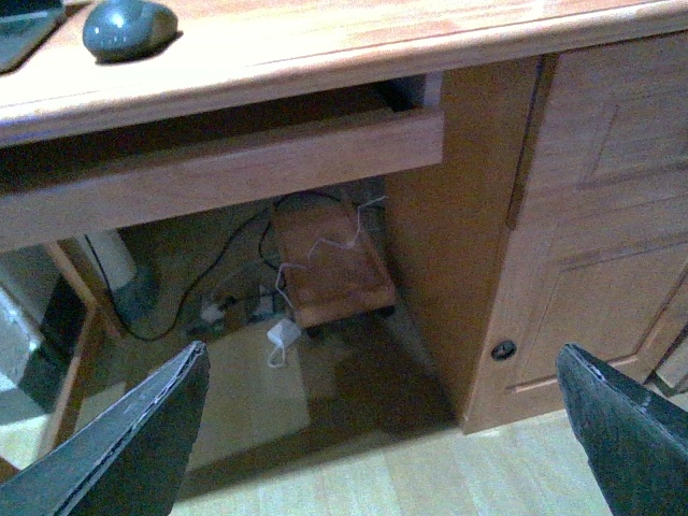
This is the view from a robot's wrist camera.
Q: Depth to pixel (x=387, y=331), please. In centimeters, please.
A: It's 104.4 centimeters away.
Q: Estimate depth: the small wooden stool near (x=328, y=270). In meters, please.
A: 1.093 meters, roughly.
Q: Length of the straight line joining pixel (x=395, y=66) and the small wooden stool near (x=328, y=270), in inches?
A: About 31.2 inches, straight-line.
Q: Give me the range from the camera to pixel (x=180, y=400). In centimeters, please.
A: It's 8.5 centimeters away.
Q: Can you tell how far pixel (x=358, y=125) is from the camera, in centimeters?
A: Maybe 34.9 centimeters.
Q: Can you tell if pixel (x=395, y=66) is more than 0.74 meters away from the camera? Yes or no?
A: no
